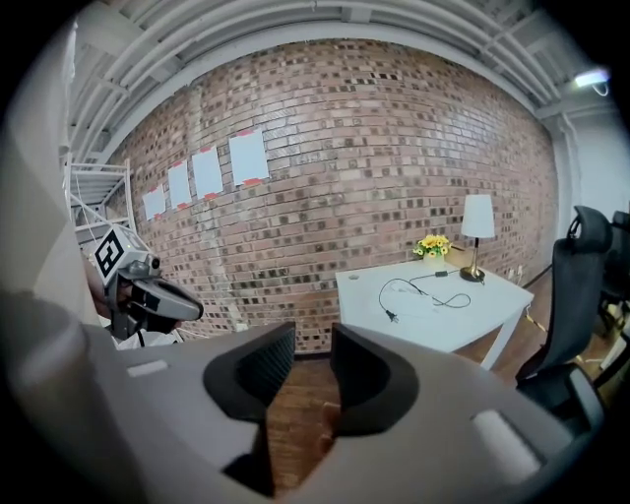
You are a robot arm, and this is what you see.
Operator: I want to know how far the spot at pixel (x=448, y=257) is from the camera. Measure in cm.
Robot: 68.0 cm
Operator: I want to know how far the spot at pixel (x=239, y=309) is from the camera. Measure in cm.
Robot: 96.3 cm
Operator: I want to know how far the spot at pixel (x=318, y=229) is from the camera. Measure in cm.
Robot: 79.9 cm
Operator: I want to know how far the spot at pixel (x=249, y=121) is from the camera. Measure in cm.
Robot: 64.9 cm
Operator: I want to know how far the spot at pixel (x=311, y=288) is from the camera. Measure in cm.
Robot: 89.1 cm
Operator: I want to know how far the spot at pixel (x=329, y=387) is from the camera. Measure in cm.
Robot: 83.7 cm
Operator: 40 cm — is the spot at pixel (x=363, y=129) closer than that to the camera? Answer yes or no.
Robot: no
